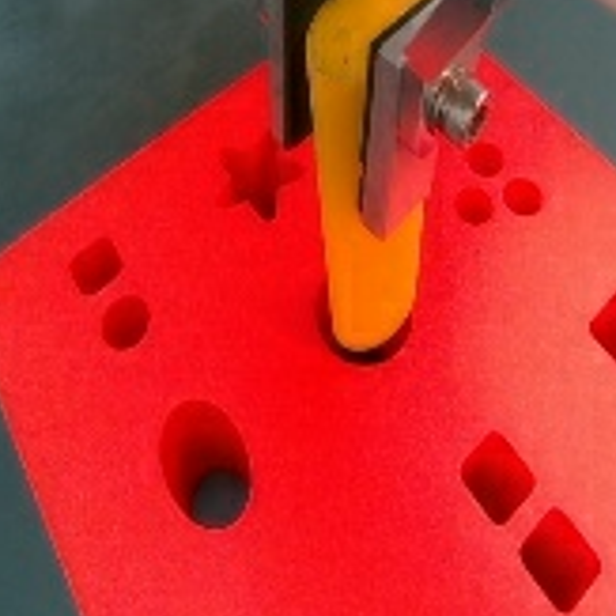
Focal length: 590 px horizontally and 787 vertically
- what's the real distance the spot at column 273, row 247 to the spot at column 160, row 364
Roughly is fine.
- 5 cm
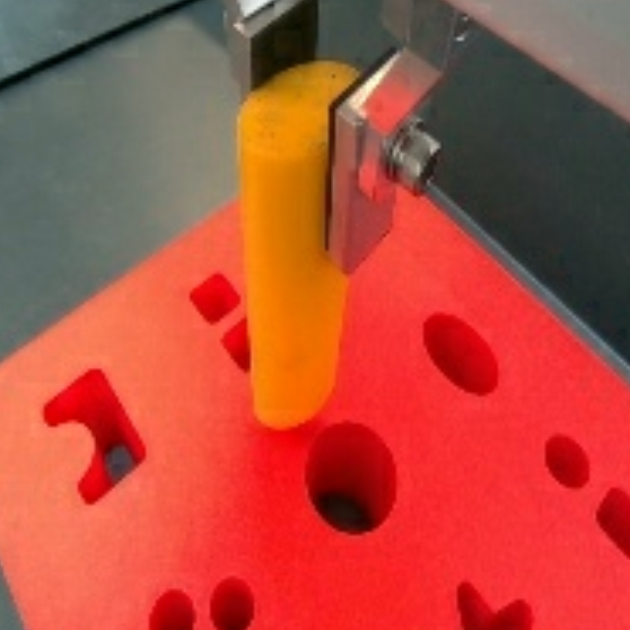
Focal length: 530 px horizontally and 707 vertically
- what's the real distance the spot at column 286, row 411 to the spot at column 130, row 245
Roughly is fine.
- 18 cm
